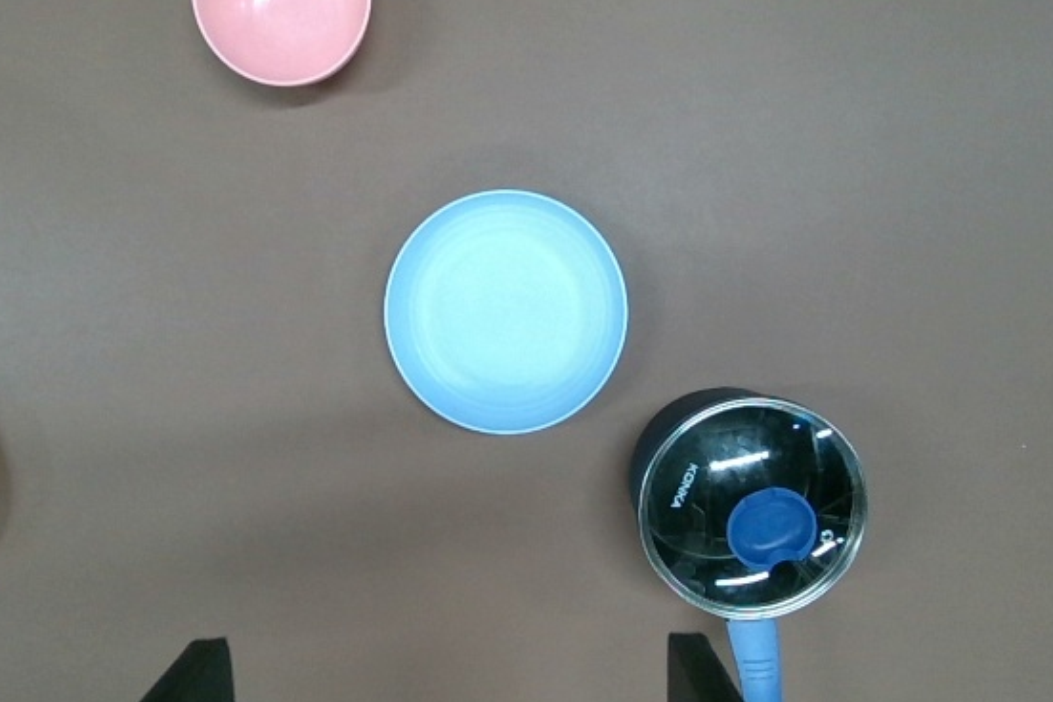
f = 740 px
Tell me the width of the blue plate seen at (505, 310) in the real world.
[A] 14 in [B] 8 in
B
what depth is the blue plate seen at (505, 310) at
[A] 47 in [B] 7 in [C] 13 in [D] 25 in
D
